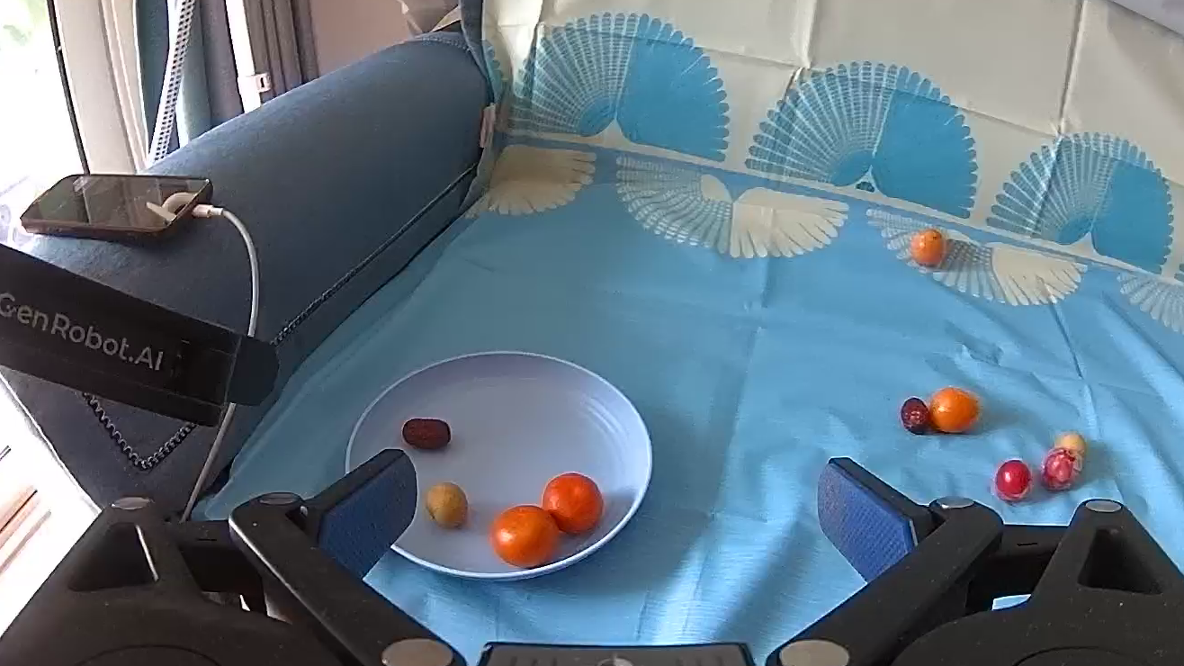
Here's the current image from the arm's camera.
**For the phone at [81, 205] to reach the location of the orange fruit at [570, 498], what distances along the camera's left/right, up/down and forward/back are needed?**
right 37.0 cm, down 18.8 cm and forward 1.1 cm

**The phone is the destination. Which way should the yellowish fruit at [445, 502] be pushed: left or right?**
left

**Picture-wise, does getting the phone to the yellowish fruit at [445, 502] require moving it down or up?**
down

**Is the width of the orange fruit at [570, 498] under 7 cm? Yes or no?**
yes

